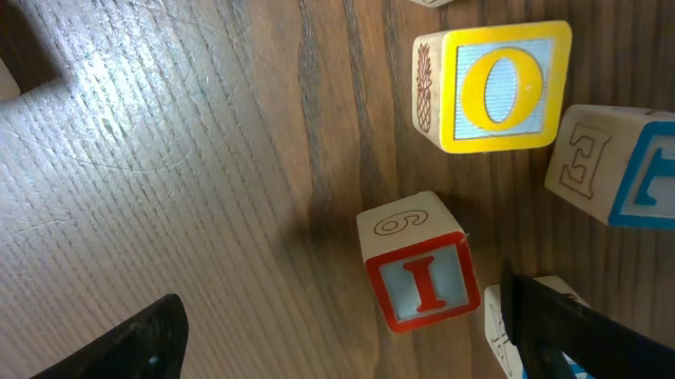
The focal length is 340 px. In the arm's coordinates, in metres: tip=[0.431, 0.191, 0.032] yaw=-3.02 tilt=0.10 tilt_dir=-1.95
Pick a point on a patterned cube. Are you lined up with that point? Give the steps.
Patterned cube: pixel (610, 174)
Spot straight below the gripper: (329, 245)
Gap right in the picture ≈ 0.077 m
Gap up in the picture ≈ 0.037 m
Picture right, in the arm's axes = (cos(yaw), sin(yaw)) = (cos(-3.02), sin(-3.02)) = (-0.993, -0.121)
Picture up, in the arm's axes = (-sin(yaw), cos(yaw)) = (0.121, -0.993)
Move = gap right · picture right + gap up · picture up = 0.077 · (-0.993, -0.121) + 0.037 · (0.121, -0.993) = (-0.072, -0.046) m
Goal = tip + move = (0.431, 0.191) + (-0.072, -0.046) = (0.359, 0.145) m
Length of the move = √((-0.072)² + (-0.046)²) = 0.085 m
Lined up (within 0.02 m)? 0.085 ≥ 0.02, so no
